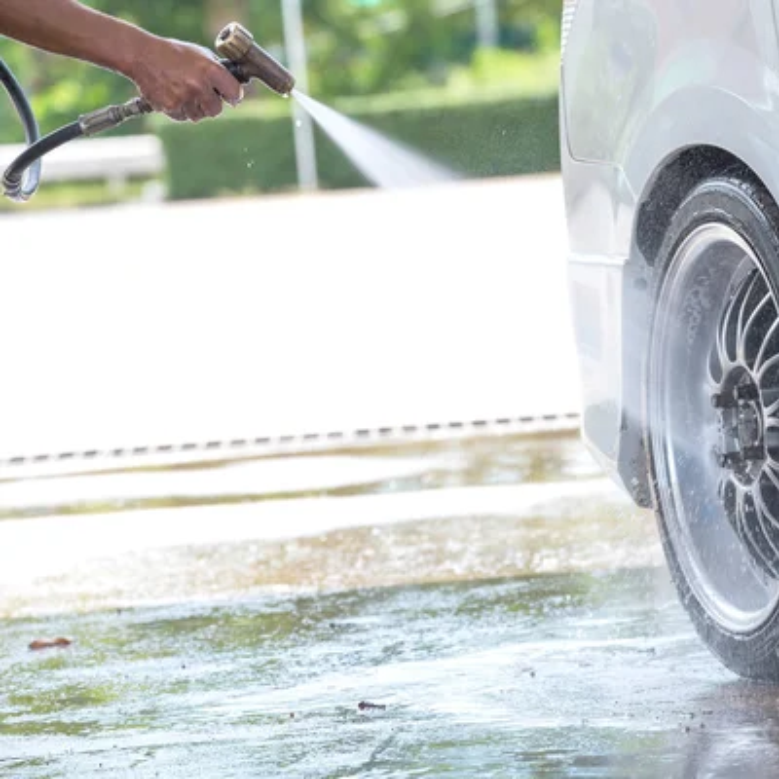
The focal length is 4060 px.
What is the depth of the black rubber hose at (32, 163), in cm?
794.7
